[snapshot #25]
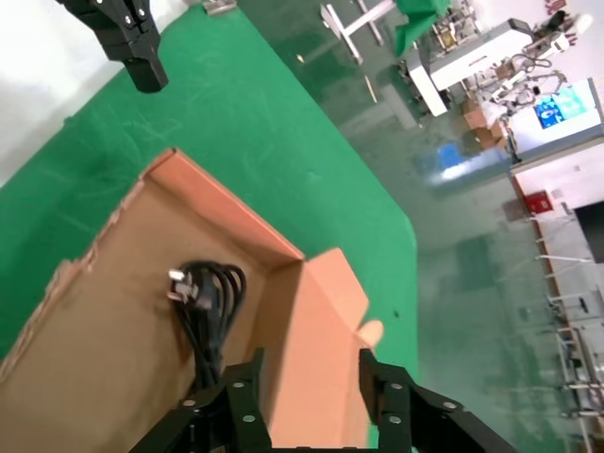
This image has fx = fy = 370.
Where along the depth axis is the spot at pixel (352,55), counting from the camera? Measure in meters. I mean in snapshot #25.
2.83
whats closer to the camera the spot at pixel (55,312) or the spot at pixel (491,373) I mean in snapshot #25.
spot at pixel (55,312)
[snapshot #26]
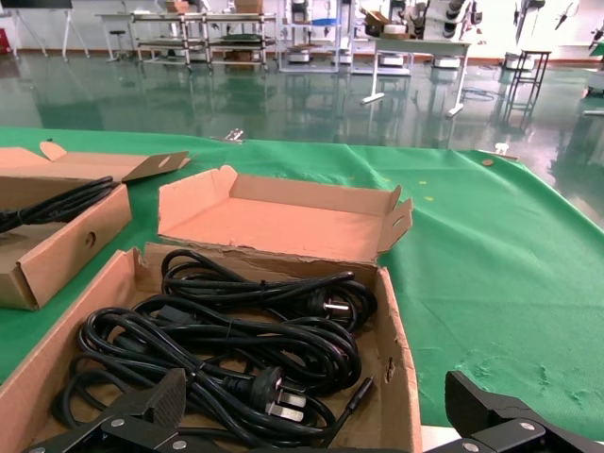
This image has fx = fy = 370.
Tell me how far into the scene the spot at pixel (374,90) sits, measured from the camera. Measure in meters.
3.47
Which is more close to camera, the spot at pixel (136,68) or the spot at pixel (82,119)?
spot at pixel (82,119)
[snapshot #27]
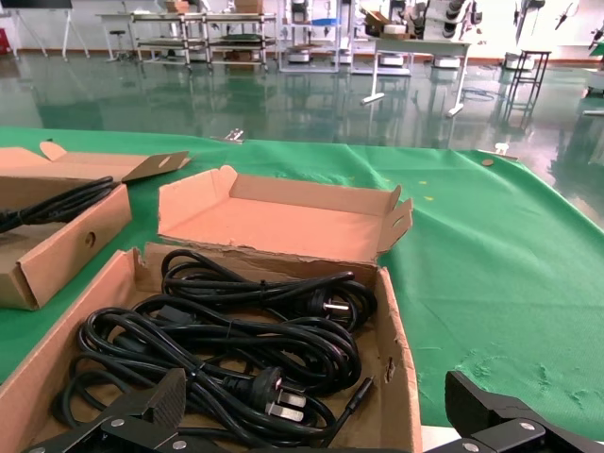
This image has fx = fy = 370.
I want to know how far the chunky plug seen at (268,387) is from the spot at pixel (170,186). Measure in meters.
0.26
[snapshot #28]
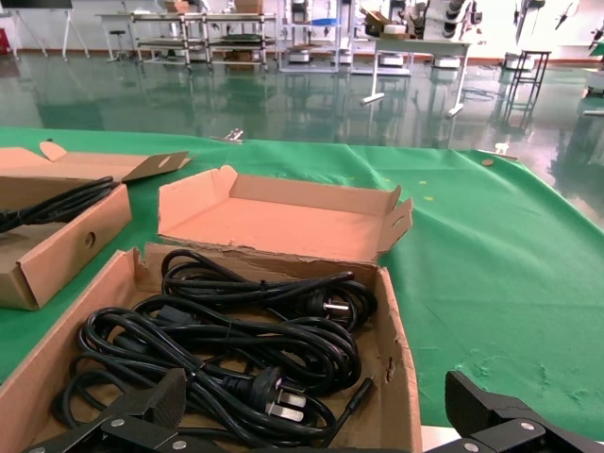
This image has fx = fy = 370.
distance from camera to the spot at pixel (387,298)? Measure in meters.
0.30
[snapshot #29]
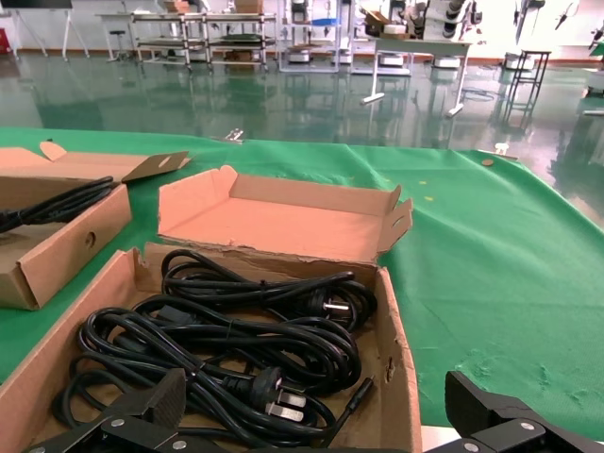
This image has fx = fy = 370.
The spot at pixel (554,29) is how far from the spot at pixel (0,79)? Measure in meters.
5.99
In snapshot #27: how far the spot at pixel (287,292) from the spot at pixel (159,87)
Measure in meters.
4.18
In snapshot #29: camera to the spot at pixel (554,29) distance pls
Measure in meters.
3.82
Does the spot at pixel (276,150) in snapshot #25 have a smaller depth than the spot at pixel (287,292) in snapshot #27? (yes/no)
No.
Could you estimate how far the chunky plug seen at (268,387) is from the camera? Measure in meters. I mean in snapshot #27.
0.24
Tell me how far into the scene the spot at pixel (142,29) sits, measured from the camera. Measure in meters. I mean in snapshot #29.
4.76
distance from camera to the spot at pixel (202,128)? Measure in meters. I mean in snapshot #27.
2.91
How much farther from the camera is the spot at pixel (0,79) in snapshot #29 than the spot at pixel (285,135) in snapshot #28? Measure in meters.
1.25
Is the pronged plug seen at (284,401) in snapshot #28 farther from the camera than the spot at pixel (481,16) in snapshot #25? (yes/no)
No.
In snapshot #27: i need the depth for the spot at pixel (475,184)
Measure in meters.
0.58
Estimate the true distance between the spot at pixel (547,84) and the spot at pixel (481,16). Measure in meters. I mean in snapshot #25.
1.27
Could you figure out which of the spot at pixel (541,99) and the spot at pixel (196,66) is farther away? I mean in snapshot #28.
spot at pixel (196,66)
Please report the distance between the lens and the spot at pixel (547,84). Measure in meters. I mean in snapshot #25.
4.64
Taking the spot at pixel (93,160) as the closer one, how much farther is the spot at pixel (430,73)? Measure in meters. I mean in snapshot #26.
3.70
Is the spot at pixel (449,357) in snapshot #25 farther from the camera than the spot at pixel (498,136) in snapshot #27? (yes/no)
No.
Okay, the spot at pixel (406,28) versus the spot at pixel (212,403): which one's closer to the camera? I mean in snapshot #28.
spot at pixel (212,403)
